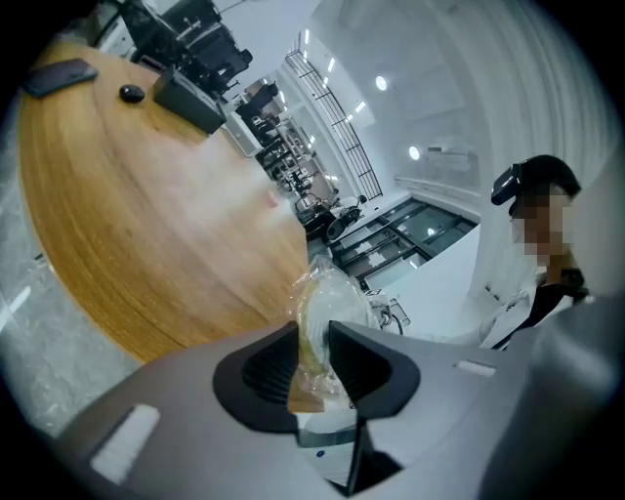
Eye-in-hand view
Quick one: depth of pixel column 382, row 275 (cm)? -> Approximately 371.9 cm.
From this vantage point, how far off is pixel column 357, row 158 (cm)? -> The camera is 505.9 cm from pixel column 357, row 158.
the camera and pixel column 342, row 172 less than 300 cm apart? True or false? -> False.
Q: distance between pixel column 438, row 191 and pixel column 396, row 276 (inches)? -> It comes to 129.1 in.
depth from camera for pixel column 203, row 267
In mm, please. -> I'd estimate 206 mm.
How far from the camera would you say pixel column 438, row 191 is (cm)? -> Depth: 372.9 cm.
